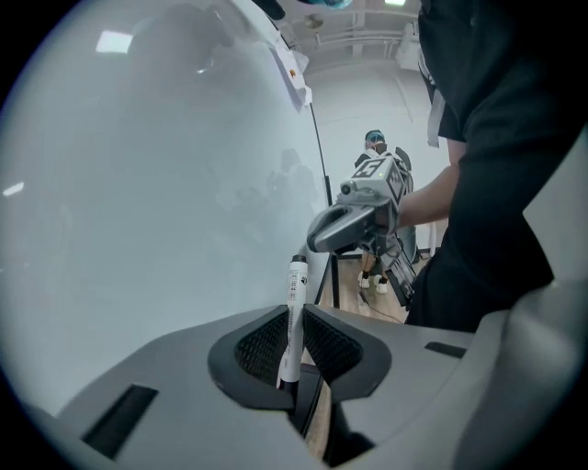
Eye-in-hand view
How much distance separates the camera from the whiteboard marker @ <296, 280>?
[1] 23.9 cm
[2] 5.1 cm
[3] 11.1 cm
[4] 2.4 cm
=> [3] 11.1 cm
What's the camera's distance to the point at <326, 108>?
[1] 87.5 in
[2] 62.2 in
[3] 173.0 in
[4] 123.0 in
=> [2] 62.2 in
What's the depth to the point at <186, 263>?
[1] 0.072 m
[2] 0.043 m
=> [1] 0.072 m
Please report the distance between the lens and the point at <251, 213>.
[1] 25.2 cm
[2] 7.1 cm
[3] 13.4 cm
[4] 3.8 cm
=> [3] 13.4 cm
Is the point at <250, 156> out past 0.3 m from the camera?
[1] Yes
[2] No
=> [2] No
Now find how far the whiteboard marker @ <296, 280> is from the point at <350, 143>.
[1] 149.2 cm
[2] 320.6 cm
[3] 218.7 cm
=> [3] 218.7 cm
